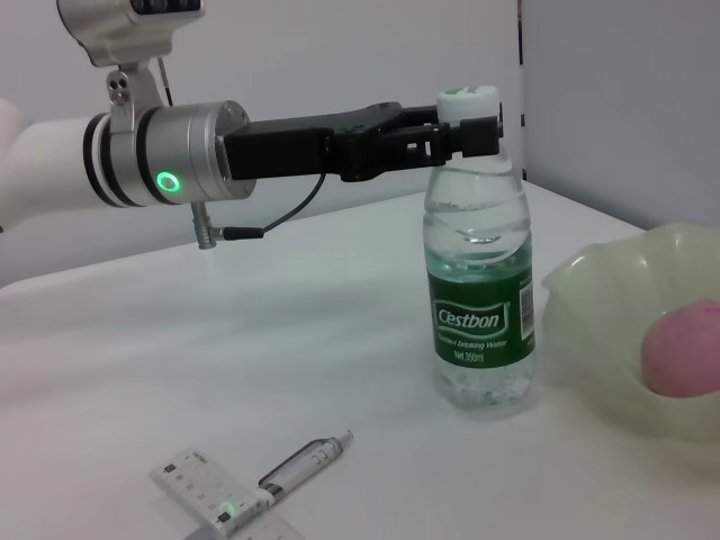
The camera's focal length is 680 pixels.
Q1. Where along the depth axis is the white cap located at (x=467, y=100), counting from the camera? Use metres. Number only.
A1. 0.338

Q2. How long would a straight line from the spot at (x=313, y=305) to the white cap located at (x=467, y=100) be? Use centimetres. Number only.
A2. 27.5

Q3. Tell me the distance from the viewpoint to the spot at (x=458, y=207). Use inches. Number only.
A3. 14.2

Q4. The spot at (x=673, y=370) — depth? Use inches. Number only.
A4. 14.8

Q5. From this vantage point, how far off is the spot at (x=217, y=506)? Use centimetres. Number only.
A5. 34.3

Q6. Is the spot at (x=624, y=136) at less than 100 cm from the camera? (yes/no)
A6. yes

